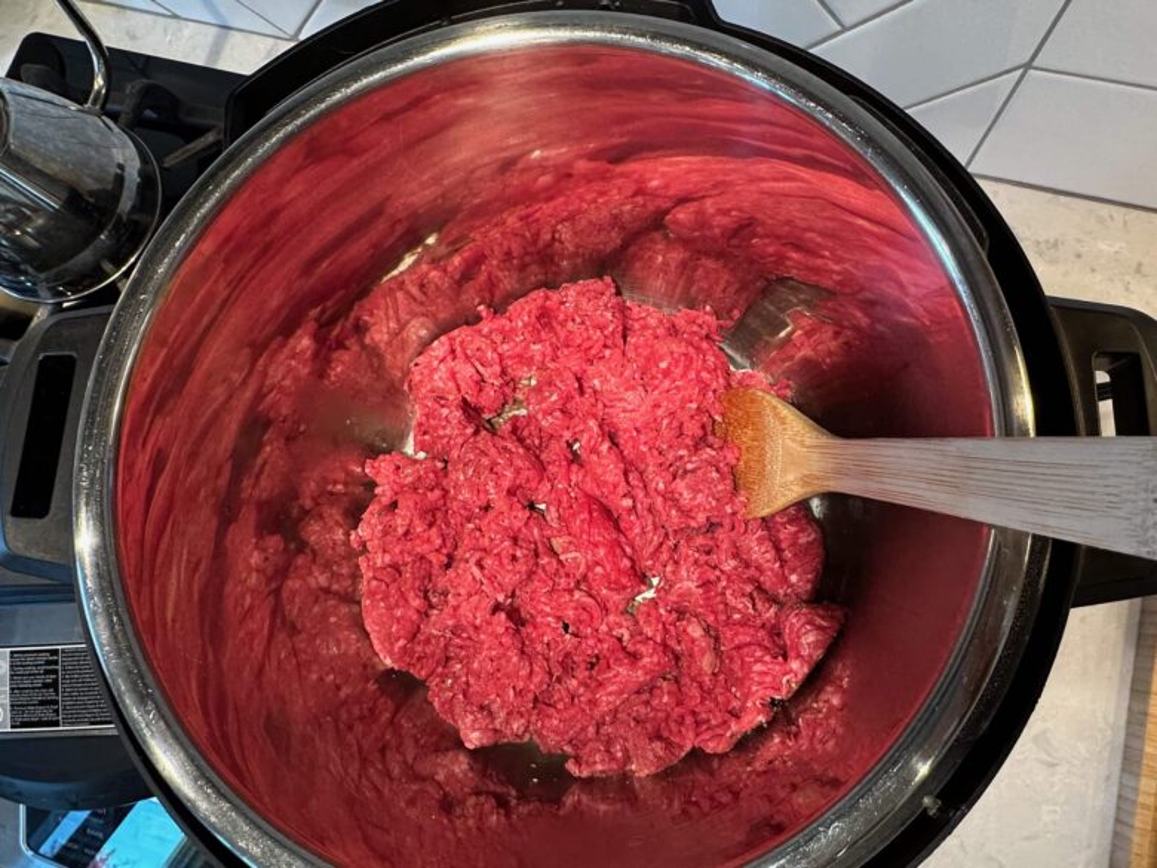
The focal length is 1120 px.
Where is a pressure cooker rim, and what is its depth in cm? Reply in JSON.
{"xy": [460, 42], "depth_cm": 29.8}
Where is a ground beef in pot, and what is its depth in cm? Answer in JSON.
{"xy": [586, 542], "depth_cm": 36.9}
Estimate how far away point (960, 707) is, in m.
0.277
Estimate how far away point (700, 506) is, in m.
0.367
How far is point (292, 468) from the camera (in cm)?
36.0
